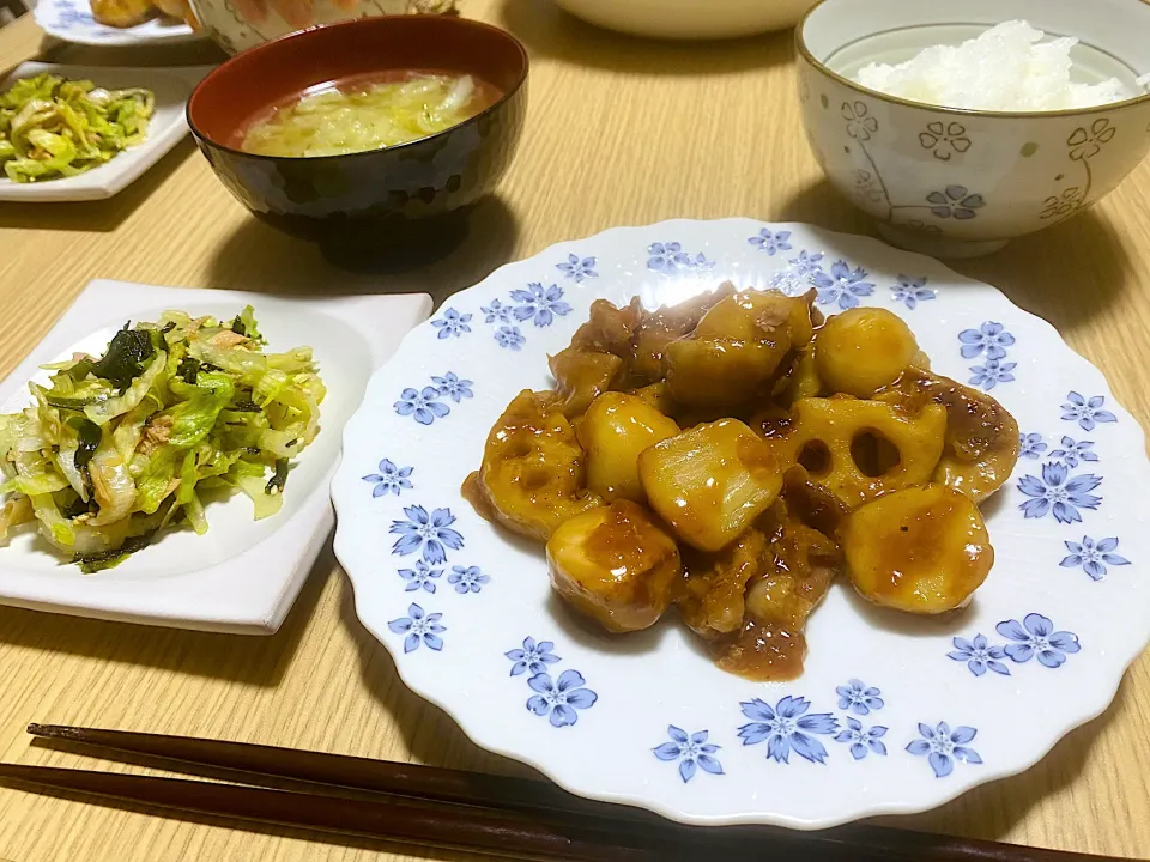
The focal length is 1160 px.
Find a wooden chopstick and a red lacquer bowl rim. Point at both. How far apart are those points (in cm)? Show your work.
Wooden chopstick: pixel (339, 772), depth ≈ 26.0 cm
Red lacquer bowl rim: pixel (352, 24), depth ≈ 43.8 cm
Offset across the image ≈ 23.2 cm
Depth offset = 43.8 − 26.0 = 17.8 cm
Straight-line distance = √(offset across the image² + depth offset²) = √(23.2² + 17.8²) = 29.2 cm
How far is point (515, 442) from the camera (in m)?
0.301
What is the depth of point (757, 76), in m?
0.528
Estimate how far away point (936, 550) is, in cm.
26.6
